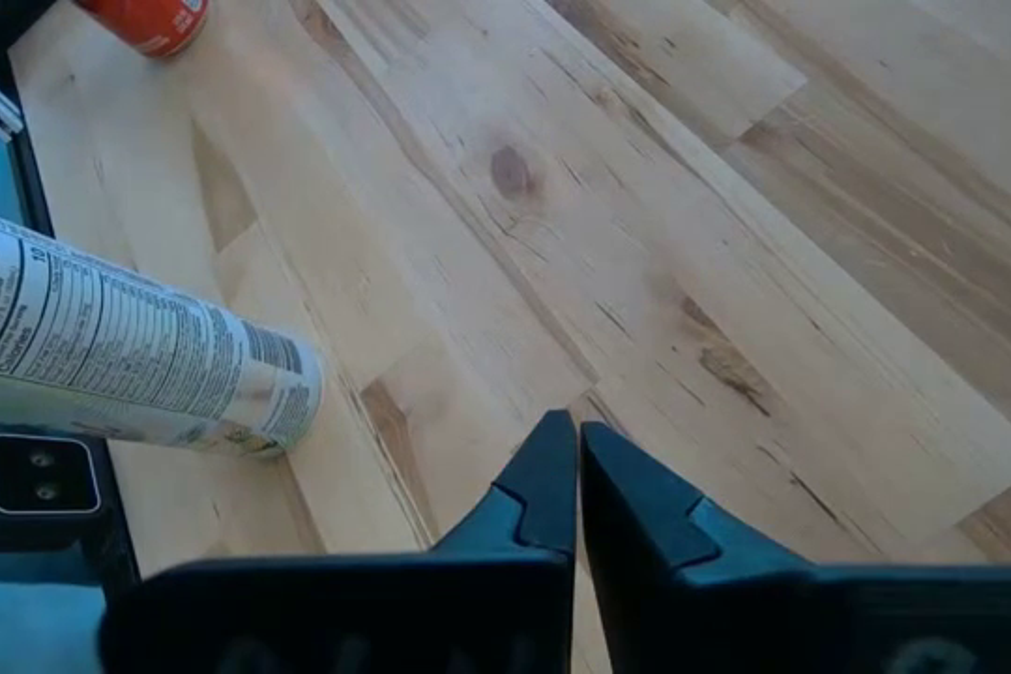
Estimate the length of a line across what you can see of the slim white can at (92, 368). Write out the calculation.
Physical size ≈ 5.3 cm
Edge pixels: (68, 429), (130, 272)
Apparent size = √((130 − 68)² + (429 − 272)²) = 169 px
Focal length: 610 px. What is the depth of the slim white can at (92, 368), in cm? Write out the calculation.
Distance = focal length × physical size / apparent size = 610 × 5.3 / 169 = 19.1 cm
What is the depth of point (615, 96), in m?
0.261
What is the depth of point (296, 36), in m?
0.358
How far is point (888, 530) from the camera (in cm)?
18.0
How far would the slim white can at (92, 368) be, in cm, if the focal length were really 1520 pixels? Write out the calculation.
Distance = focal length × physical size / apparent size = 1520 × 5.3 / 169 = 47.7 cm
